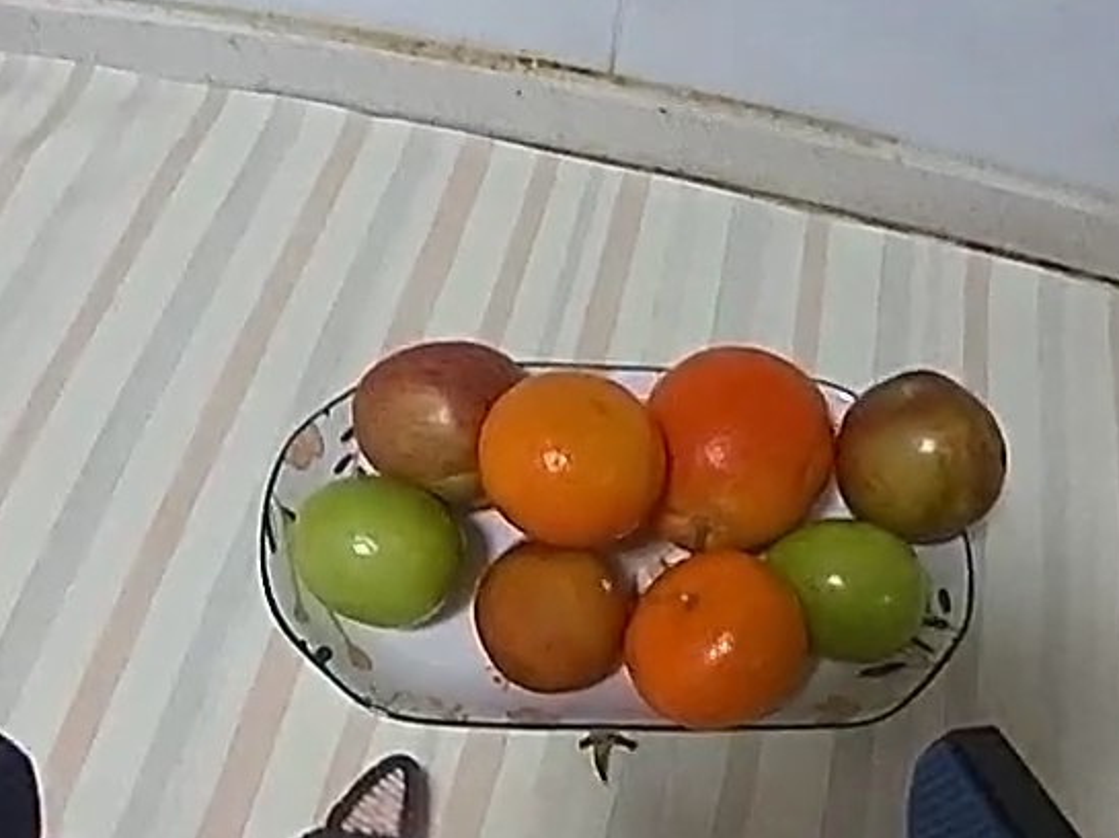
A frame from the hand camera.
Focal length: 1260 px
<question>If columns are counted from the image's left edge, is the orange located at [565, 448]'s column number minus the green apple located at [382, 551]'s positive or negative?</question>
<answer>positive</answer>
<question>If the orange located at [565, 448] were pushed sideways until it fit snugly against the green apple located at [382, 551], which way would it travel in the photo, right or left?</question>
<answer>left</answer>
